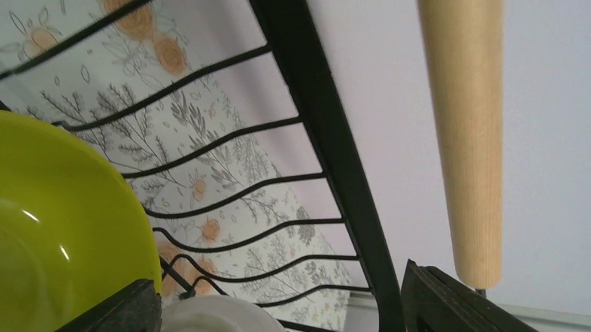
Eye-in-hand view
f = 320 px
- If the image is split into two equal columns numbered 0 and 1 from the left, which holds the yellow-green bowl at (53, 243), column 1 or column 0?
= column 0
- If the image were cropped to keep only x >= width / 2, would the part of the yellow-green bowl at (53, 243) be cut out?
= yes
